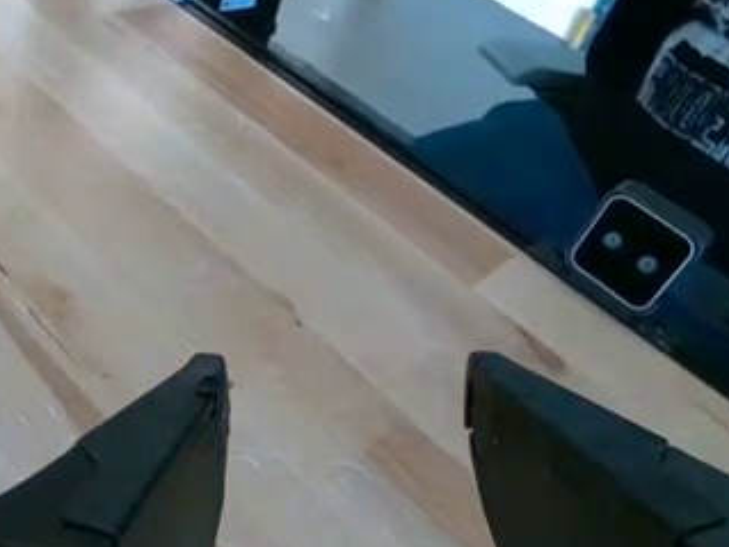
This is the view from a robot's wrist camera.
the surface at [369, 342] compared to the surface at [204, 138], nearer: The surface at [369, 342].
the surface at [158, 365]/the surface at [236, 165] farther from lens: The surface at [236, 165].
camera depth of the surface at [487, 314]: 33.8 cm.
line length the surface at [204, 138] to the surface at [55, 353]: 16.0 cm.
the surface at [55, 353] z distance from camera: 23.9 cm.
